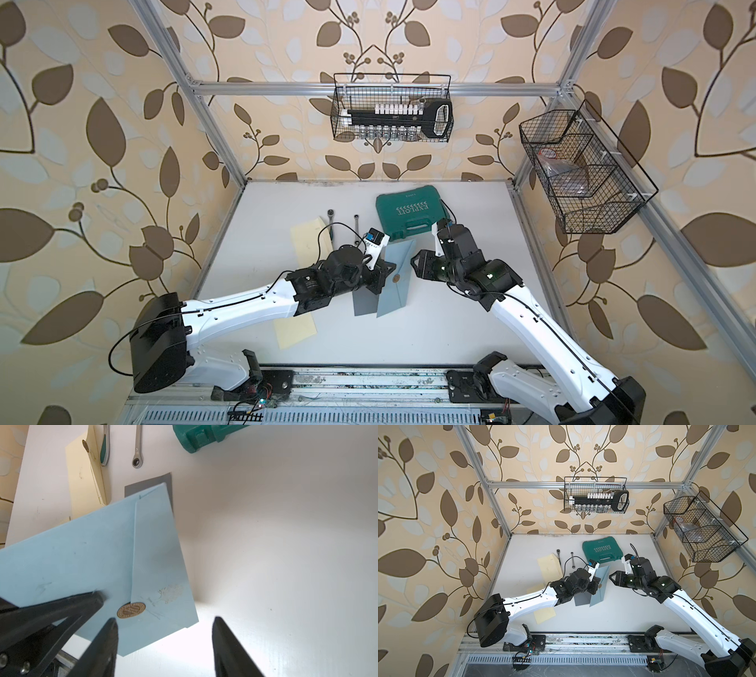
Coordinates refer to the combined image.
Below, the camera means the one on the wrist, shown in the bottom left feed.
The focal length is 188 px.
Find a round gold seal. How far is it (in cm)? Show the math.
Pixel: (131, 610)
Edge pixels: (117, 613), (145, 606)
Span in pixels = √((145 − 117)² + (613 − 606)²) = 29 px
Physical span ≈ 2.8 cm
Depth = focal length × physical span / span in pixels = 188 × 2.8 / 29 = 18.2 cm
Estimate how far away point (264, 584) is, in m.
0.255
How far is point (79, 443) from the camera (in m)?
0.507
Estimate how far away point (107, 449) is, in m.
0.439
